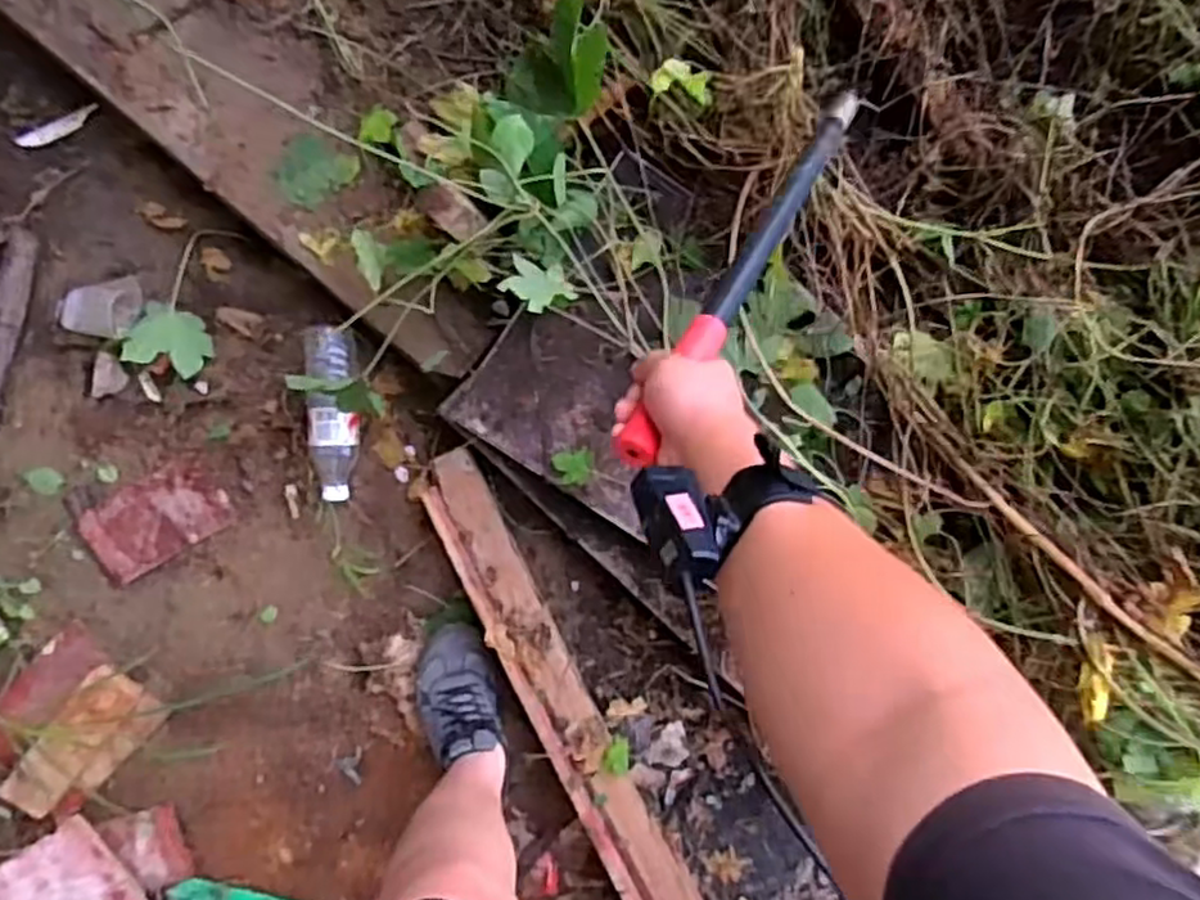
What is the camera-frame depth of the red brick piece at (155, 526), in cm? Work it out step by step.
Edges: (96, 561), (222, 488)
Physical span parallel to the image plane ≈ 18.3 cm
Apparent span = √((222 - 96)² + (561 - 488)²) = 146 px
Focal length ≈ 860 px
Depth = focal length · physical span / apparent span = 860 · 18.3 / 146 = 107.8 cm
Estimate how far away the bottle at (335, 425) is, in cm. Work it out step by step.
Edges: (331, 325), (334, 502)
Physical span parallel to the image plane ≈ 22.8 cm
Apparent span = √((334 - 331)² + (502 - 325)²) = 177 px
Depth = focal length · physical span / apparent span = 860 · 22.8 / 177 = 110.8 cm
